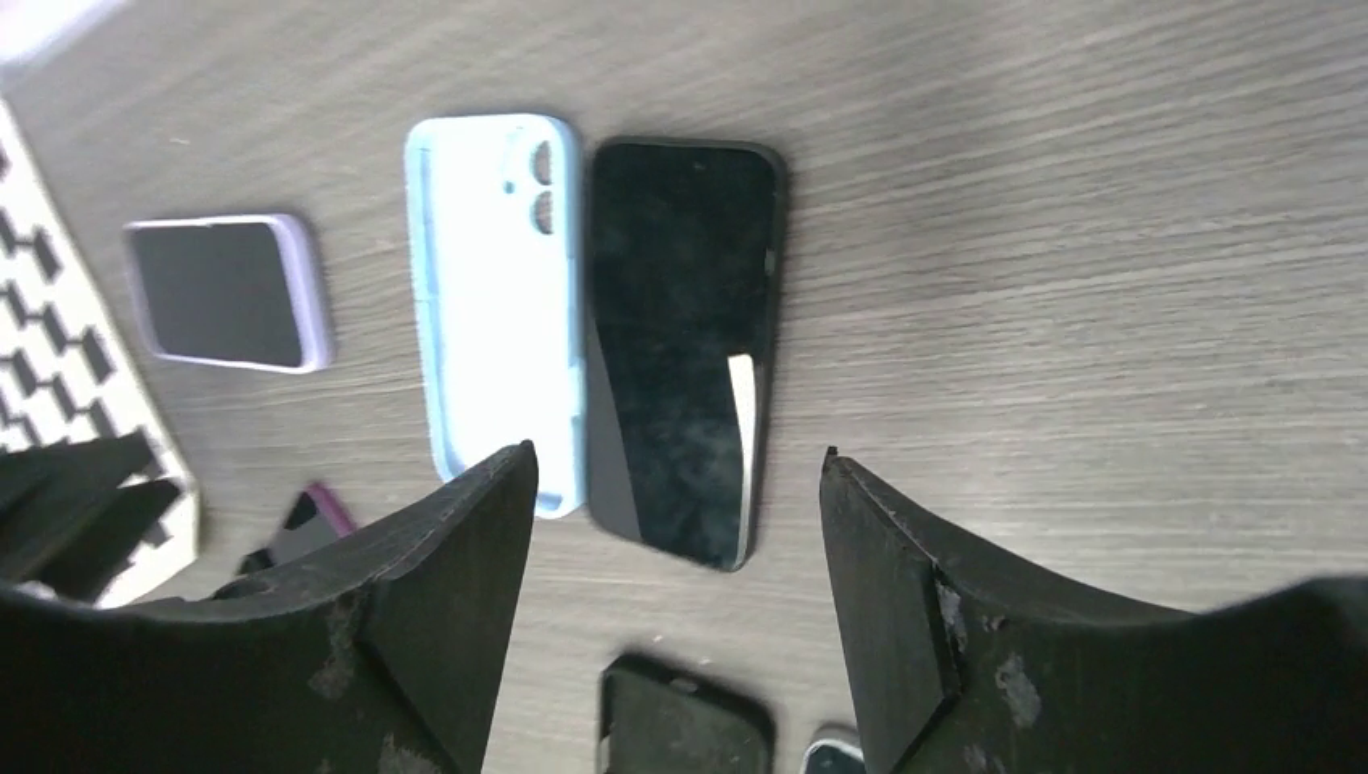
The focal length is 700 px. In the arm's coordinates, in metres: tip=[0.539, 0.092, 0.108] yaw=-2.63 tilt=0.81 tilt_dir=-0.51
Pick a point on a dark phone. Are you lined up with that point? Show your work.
Dark phone: pixel (681, 726)
Going straight down, the gripper lands at: (813, 389)
Error right in the image: about -0.049 m
Error up in the image: about -0.145 m
Image right, in the arm's axes = (cos(yaw), sin(yaw)) = (cos(-2.63), sin(-2.63)) = (-0.872, -0.490)
Image up, in the arm's axes = (-sin(yaw), cos(yaw)) = (0.490, -0.872)
Move = error right * image right + error up * image up = -0.049 * (-0.872, -0.490) + (-0.145) * (0.490, -0.872) = (-0.028, 0.150) m
Goal = tip + move = (0.539, 0.092) + (-0.028, 0.150) = (0.511, 0.242) m
Length of the move = sqrt((-0.028)^2 + 0.150^2) = 0.153 m
Lined up (within 0.02 m)? 0.153 >= 0.02, so no
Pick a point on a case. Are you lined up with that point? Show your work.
Case: pixel (496, 257)
Going straight down, the gripper lands at: (813, 389)
Error right in the image: about -0.126 m
Error up in the image: about 0.041 m
Image right, in the arm's axes = (cos(yaw), sin(yaw)) = (cos(-2.63), sin(-2.63)) = (-0.872, -0.490)
Image up, in the arm's axes = (-sin(yaw), cos(yaw)) = (0.490, -0.872)
Move = error right * image right + error up * image up = -0.126 * (-0.872, -0.490) + 0.041 * (0.490, -0.872) = (0.130, 0.026) m
Goal = tip + move = (0.539, 0.092) + (0.130, 0.026) = (0.669, 0.118) m
Length of the move = sqrt(0.130^2 + 0.026^2) = 0.133 m
Lined up (within 0.02 m)? 0.133 >= 0.02, so no
